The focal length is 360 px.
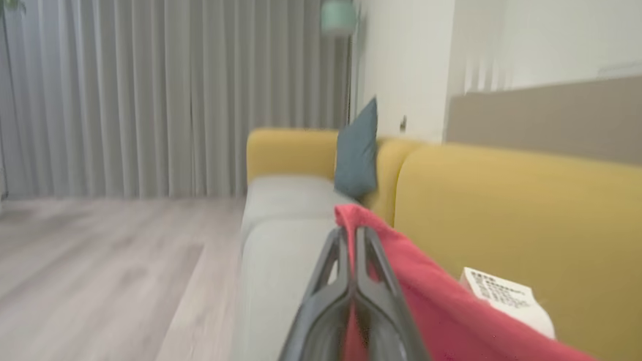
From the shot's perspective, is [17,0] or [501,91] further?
[17,0]

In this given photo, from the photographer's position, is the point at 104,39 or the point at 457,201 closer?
the point at 457,201

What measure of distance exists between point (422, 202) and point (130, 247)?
169.5cm

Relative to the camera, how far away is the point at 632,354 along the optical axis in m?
0.48

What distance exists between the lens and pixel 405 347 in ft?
0.21

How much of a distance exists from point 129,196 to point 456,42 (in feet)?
9.97

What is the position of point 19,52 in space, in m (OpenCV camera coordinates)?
(-2.453, -1.043, 3.080)

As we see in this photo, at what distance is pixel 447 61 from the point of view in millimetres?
1696

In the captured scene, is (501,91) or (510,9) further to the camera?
(510,9)

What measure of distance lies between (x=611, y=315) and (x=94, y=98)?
12.247 ft

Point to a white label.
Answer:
(506, 296)

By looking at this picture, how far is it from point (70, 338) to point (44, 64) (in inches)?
111.39

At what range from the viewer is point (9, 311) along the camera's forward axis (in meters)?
1.35

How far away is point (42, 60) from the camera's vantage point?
311.9 centimetres

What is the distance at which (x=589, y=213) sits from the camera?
58.7cm

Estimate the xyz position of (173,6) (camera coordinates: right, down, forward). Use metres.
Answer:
(-1.251, -1.487, 3.237)

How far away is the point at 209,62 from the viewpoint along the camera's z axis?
11.001 ft

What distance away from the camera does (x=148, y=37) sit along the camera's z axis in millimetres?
3231
